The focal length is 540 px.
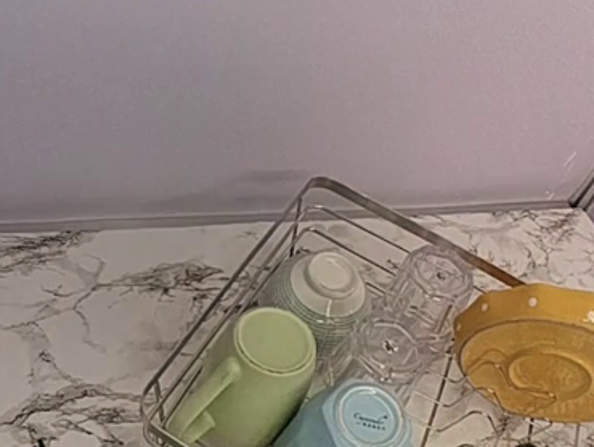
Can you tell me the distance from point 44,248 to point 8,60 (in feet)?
0.639

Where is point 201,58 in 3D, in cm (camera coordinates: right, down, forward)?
(-8.7, -15.0, 47.3)

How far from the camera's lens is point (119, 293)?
1.636 feet

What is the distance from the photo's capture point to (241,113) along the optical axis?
0.534 m

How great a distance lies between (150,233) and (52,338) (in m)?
0.164

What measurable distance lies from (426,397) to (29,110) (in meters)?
0.469

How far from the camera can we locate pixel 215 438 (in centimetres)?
39.1

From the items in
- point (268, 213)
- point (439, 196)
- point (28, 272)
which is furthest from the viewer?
point (439, 196)

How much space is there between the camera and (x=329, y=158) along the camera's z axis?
62.3cm

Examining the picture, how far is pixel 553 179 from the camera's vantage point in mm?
830

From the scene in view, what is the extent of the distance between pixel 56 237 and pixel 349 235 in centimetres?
33.8

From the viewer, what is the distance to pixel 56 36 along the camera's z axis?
0.406m

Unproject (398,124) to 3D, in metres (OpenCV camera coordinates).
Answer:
(0.120, -0.115, 0.621)

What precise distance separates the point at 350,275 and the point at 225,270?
14.1 centimetres

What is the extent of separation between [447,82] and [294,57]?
198mm

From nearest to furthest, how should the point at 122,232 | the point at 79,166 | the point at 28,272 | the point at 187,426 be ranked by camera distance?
1. the point at 187,426
2. the point at 28,272
3. the point at 79,166
4. the point at 122,232

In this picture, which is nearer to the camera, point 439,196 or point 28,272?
point 28,272

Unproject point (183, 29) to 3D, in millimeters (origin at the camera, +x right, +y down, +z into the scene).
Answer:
(-98, -169, 446)

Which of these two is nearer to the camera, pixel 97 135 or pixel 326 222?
pixel 97 135

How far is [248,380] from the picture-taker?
0.346 m

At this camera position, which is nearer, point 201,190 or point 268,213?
point 201,190

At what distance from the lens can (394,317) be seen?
0.426m

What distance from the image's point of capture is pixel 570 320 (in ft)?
1.208
